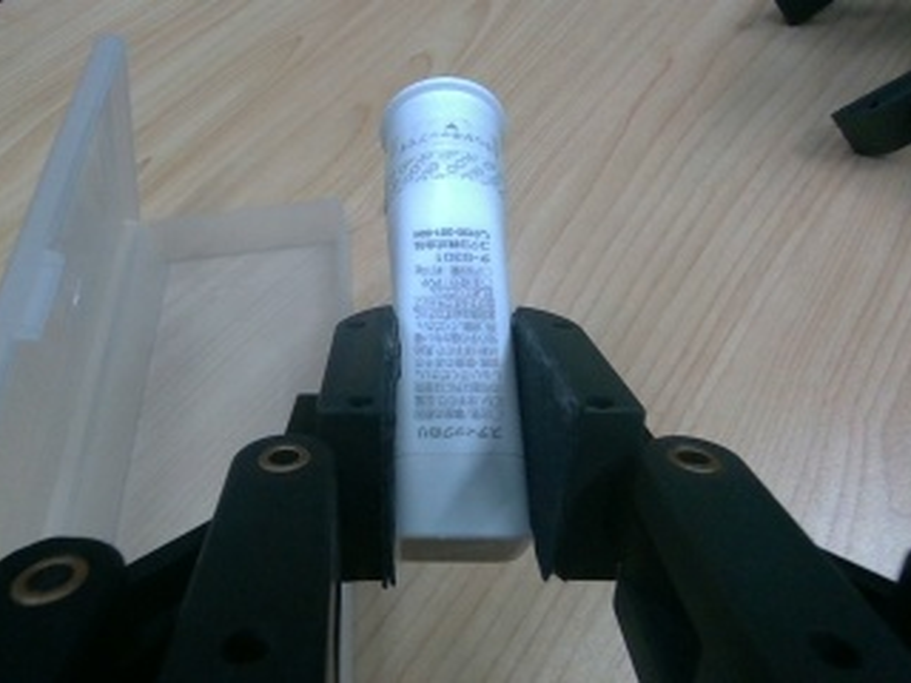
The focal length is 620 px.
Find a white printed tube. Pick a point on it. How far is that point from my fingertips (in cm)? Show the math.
Where the fingertips would meet: at (448, 383), depth ≈ 11.4 cm
White printed tube: at (448, 305), depth ≈ 10.1 cm
Forward = object depth - fingertip depth = 10.1 - 11.4 = -1.3 cm
Right of the fingertips ≈ -0.1 cm
Down from the fingertips ≈ -1.3 cm
Straight-line distance = sqrt(forward^2 + right^2 + down^2) = sqrt((-1.3)^2 + (-0.1)^2 + (-1.3)^2) = 1.8 cm
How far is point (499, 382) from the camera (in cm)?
9.5
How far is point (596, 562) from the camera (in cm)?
8.1
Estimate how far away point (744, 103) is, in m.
0.24
